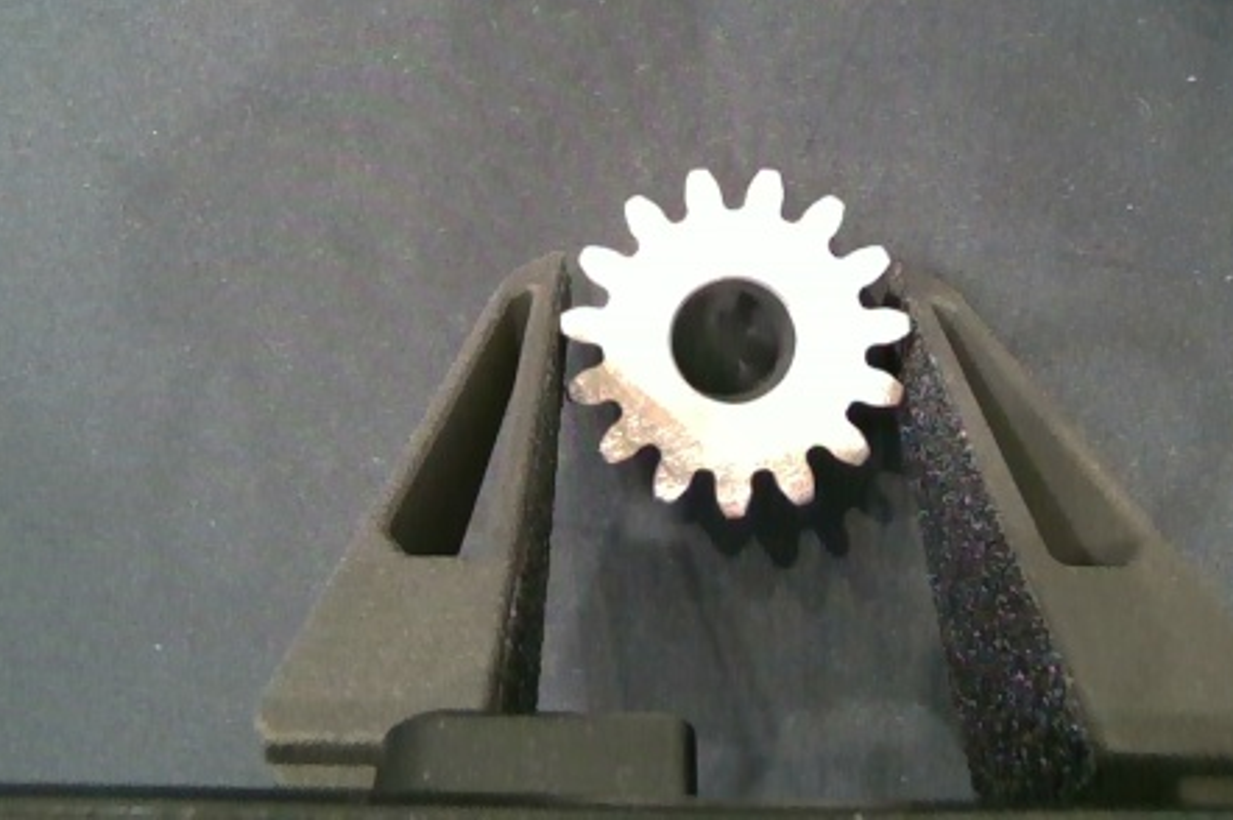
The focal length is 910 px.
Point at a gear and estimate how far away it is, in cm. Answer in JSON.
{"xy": [735, 330], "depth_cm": 13.1}
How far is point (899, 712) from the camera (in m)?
0.13
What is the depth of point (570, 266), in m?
0.14
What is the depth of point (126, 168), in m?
0.14
